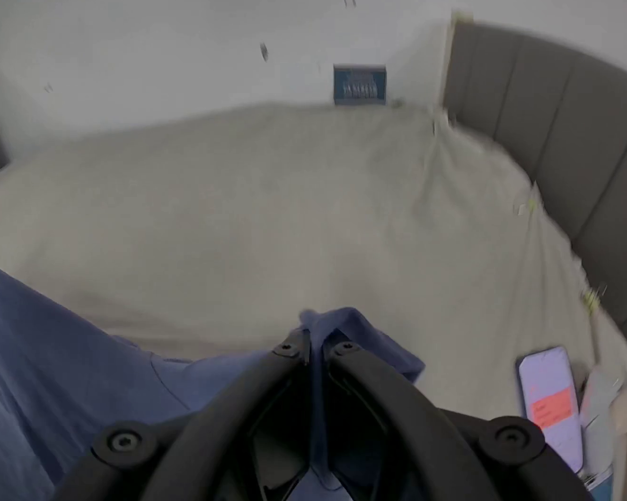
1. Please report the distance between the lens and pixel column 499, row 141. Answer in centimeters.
about 45.4 centimeters
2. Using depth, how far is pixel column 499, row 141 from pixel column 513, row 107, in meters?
about 0.083 meters
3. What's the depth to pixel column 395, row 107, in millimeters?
about 817 millimeters
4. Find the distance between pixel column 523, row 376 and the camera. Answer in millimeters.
about 231 millimeters
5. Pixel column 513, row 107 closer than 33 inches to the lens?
yes
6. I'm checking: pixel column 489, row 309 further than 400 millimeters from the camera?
no
